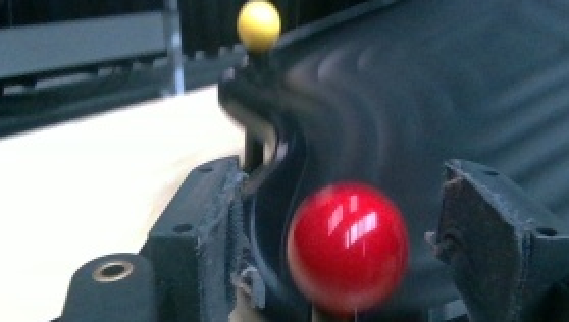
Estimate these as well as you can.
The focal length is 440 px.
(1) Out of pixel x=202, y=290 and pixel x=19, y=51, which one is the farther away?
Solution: pixel x=19, y=51
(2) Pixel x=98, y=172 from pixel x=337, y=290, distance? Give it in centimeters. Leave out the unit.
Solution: 33
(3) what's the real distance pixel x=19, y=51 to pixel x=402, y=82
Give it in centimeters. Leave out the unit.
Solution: 163
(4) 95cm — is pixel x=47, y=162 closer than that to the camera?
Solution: Yes.
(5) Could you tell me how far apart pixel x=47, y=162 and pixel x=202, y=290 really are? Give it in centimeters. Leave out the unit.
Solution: 39
